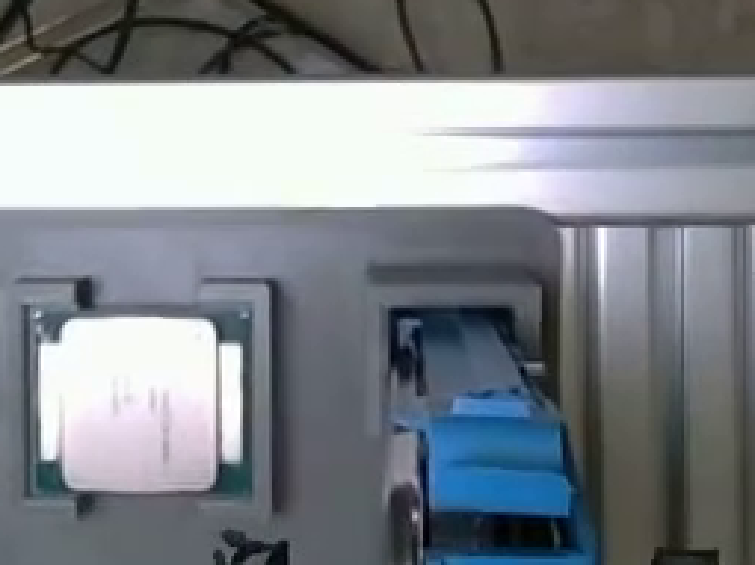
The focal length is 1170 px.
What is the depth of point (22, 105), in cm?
30.0
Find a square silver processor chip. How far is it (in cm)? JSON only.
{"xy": [128, 377], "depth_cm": 27.9}
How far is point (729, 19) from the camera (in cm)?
112.8
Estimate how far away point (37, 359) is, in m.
0.285
